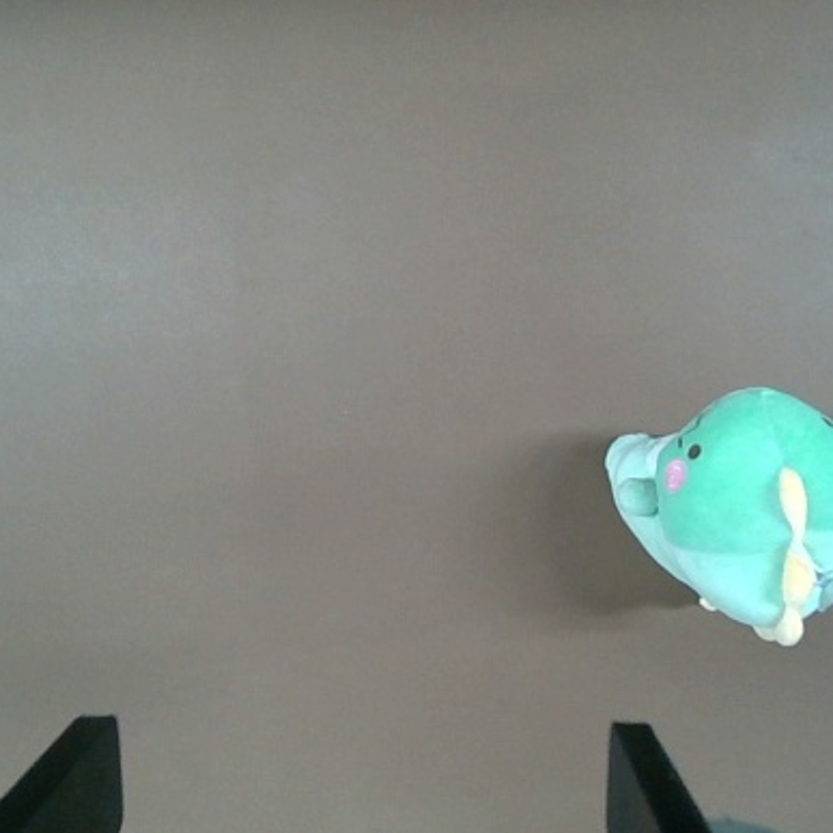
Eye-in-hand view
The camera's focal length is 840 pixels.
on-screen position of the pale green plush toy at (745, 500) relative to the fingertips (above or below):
above
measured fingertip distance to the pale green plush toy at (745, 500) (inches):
11.6
